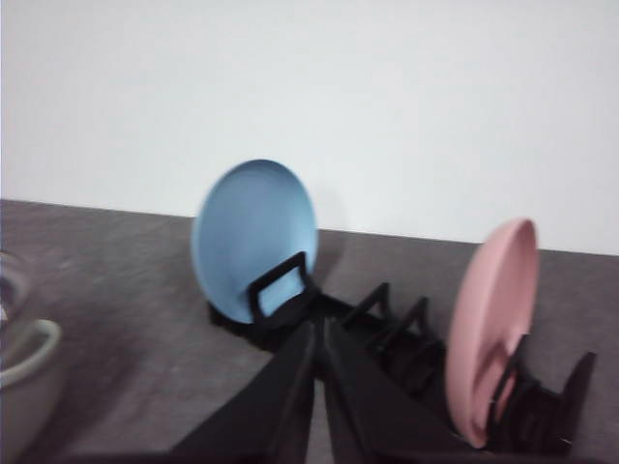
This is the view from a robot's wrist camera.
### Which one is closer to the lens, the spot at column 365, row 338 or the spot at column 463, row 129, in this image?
The spot at column 365, row 338.

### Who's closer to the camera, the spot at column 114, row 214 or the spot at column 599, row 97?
The spot at column 599, row 97.

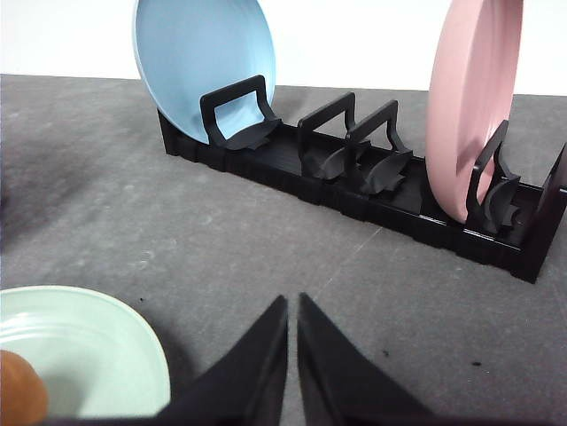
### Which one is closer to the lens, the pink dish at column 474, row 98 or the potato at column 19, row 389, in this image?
The potato.

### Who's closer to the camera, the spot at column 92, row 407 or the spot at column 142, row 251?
The spot at column 92, row 407.

